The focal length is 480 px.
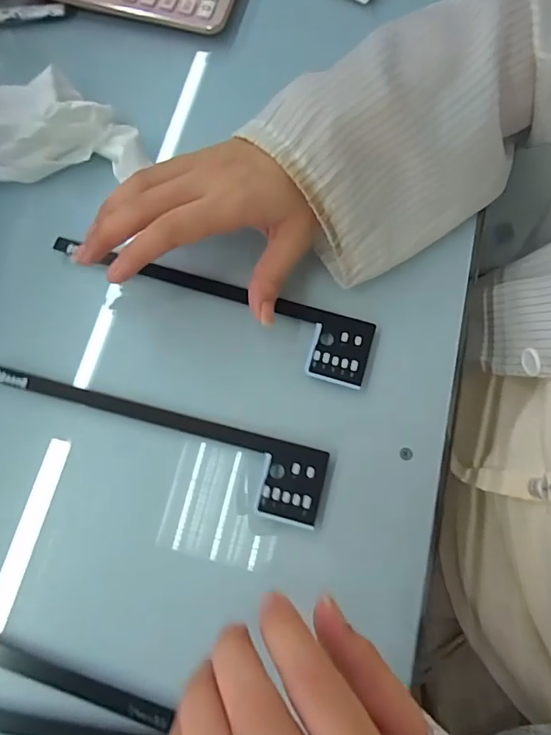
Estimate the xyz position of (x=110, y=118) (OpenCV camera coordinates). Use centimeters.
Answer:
(-12.0, -18.0, 34.5)

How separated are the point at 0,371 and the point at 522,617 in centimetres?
35.9

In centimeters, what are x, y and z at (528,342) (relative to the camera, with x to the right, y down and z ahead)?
(15.3, -1.5, 29.7)

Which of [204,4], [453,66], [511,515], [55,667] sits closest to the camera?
[55,667]

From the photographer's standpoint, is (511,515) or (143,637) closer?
(143,637)

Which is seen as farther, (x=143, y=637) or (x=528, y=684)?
(x=528, y=684)

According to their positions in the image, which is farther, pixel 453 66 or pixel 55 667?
pixel 453 66

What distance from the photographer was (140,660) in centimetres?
25.9

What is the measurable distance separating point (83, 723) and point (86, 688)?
0.016 metres

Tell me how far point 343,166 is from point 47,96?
208 mm

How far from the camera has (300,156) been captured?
27.0 centimetres

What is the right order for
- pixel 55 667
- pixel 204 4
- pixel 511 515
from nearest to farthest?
pixel 55 667, pixel 511 515, pixel 204 4

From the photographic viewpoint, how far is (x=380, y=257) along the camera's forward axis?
30.3cm

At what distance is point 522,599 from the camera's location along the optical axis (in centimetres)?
30.6

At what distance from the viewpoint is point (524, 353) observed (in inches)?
11.82

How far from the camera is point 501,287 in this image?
1.129 ft

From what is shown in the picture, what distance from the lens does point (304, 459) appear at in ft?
0.941

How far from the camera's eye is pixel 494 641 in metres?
0.323

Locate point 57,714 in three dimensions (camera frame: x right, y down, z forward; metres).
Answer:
(-0.113, 0.178, 0.247)

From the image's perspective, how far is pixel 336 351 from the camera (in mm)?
307

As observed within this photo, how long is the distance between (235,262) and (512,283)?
0.189 metres

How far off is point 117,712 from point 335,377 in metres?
0.215

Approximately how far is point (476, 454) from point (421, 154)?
21.1 cm
